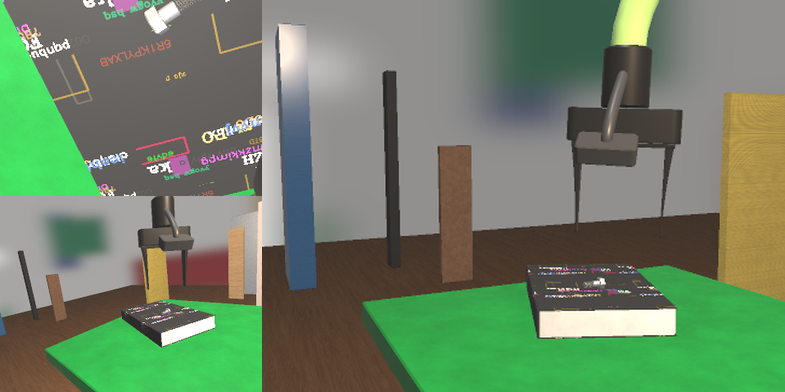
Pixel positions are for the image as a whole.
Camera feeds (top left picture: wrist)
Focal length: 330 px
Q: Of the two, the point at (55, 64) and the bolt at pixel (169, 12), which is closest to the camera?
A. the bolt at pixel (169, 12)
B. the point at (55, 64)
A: A
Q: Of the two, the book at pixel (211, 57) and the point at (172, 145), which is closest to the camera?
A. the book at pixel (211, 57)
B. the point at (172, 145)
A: A
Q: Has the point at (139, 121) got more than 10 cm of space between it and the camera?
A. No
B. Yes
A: B
